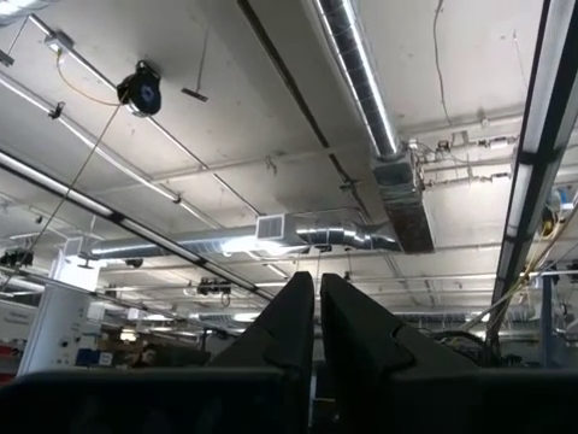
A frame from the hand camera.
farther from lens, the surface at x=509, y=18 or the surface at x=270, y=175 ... The surface at x=270, y=175
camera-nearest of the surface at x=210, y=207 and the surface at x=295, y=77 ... The surface at x=295, y=77
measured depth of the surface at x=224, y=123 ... 8ft
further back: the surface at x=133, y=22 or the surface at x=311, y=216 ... The surface at x=311, y=216
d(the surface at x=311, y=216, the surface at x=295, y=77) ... 5ft
